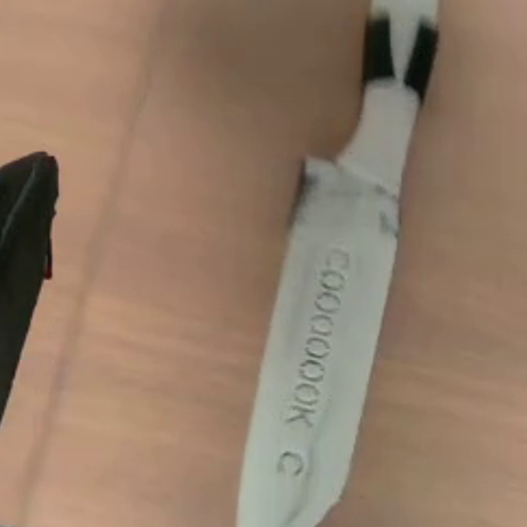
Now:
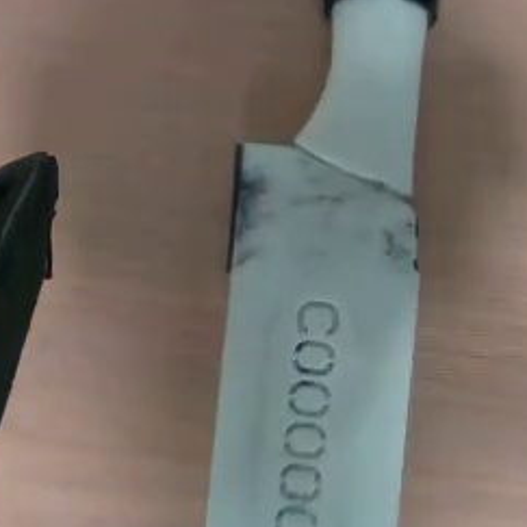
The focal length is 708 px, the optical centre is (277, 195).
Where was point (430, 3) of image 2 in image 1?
[421, 90]
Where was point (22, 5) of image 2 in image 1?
[186, 71]
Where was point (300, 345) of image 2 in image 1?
[325, 274]
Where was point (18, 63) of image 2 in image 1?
[181, 104]
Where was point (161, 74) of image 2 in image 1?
[262, 118]
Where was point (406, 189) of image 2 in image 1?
[395, 192]
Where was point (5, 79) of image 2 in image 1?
[173, 112]
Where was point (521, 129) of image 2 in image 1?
[471, 170]
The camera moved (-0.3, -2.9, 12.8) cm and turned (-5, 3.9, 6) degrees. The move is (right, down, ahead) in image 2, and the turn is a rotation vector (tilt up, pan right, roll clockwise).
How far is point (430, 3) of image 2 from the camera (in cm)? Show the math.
Match in image 1: (421, 90)
Lens distortion: small
Without the rotation = (421, 90) rotated by (5, -3.9, -6) degrees = (359, 15)
Disparity in x = 359 - 430 = -71 px
Pixels from centre = 359 - 277 = 82 px
Depth = (focal length · move right - pixels from centre · move ahead) / disparity = (708 · (-0.3) - 82 · 12.8) / (-71) = (-212.4 - 1049.6) / (-71) = -1262 / (-71) = 17.8 cm
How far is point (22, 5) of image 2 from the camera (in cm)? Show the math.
Match in image 1: (186, 71)
Lens distortion: small
Without the rotation = (186, 71) rotated by (5, -3.9, -6) degrees = (118, 18)
Disparity in x = 118 - 22 = 96 px
Pixels from centre = 118 - 277 = -159 px
Depth = (focal length · move right - pixels from centre · move ahead) / disparity = (708 · (-0.3) - (-159) · 12.8) / 96 = (-212.4 - (-2035.2)) / 96 = 1822.8 / 96 = 19.0 cm
